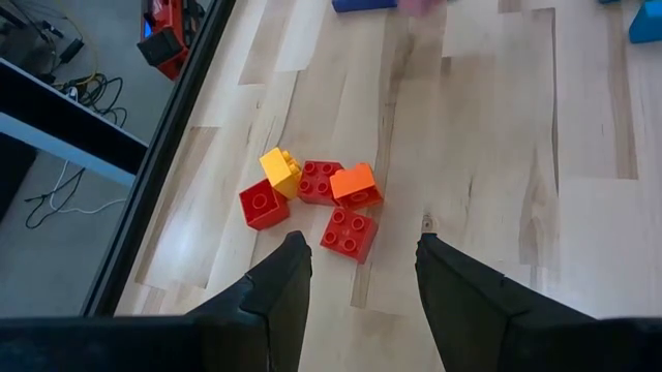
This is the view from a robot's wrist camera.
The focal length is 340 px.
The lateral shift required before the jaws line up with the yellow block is 53 mm left.
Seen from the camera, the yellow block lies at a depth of 273 mm.
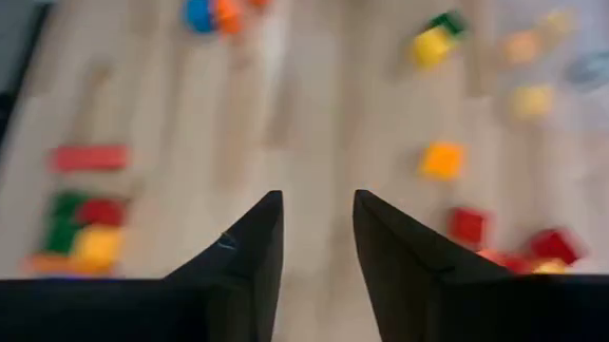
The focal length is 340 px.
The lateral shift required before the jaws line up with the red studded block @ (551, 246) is 231 mm right.
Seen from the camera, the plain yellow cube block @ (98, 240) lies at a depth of 332 mm.
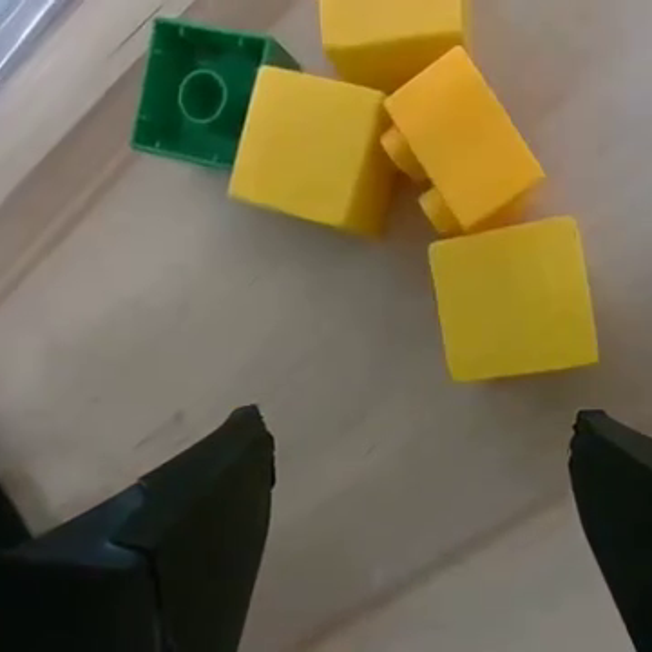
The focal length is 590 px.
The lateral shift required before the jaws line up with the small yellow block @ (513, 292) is 18 mm right.
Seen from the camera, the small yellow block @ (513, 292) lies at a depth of 117 mm.
